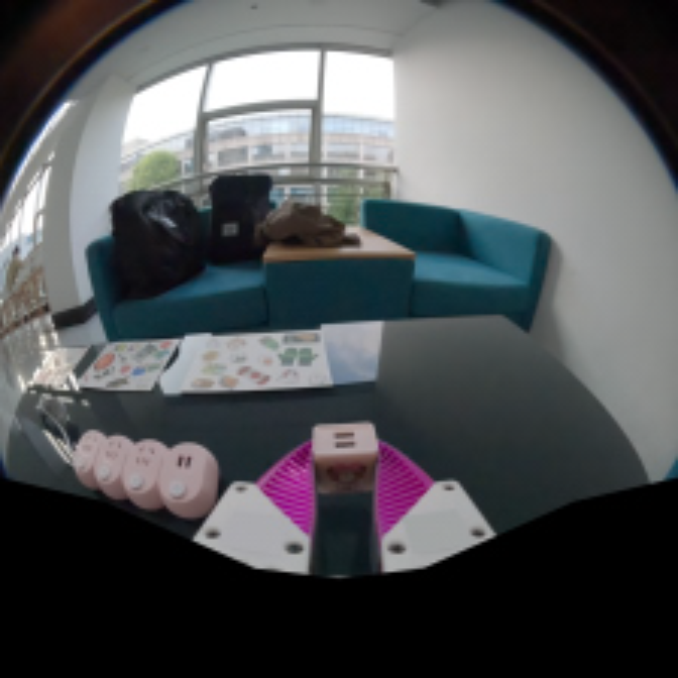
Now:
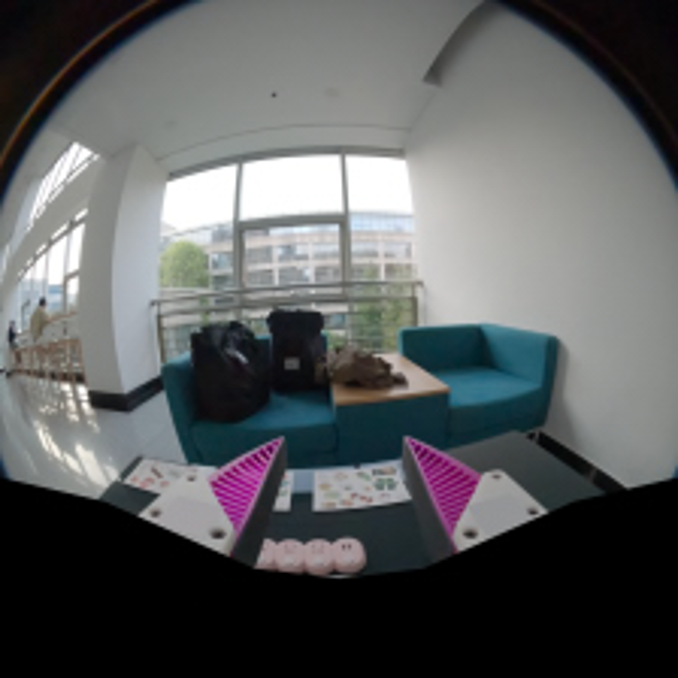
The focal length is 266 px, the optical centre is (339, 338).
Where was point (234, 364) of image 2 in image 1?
[157, 228]
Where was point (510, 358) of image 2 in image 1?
[491, 248]
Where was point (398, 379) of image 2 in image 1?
[349, 240]
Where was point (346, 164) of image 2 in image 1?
[326, 59]
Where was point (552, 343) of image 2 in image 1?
[544, 240]
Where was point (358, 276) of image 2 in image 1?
[328, 159]
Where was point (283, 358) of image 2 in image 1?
[221, 224]
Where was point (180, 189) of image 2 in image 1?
[147, 98]
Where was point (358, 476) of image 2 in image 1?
[261, 343]
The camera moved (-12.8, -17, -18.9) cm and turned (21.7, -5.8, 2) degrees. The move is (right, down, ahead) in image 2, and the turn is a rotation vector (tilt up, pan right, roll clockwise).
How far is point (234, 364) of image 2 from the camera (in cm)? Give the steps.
Same point in image 1: (157, 228)
Lens distortion: too large to triangulate
Depth ≈ 99.8 cm
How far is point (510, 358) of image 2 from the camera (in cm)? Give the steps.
Same point in image 1: (491, 248)
Lens distortion: too large to triangulate
Depth ≈ 132.7 cm
